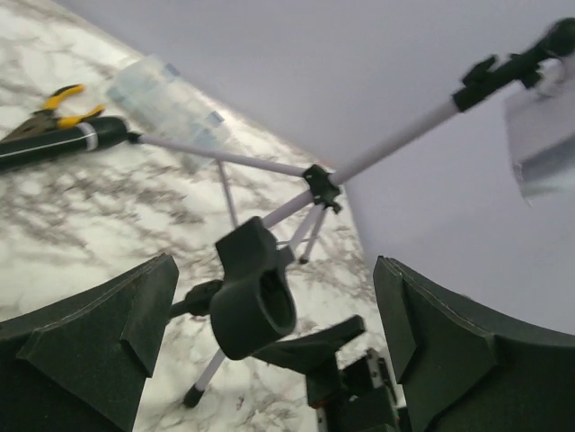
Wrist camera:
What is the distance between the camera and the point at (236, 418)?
491 mm
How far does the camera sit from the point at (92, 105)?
539 mm
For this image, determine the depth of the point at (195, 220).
596 mm
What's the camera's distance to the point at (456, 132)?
958 mm
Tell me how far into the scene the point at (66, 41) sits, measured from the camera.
557 mm
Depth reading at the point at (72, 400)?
80 mm
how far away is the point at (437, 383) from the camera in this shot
90 mm
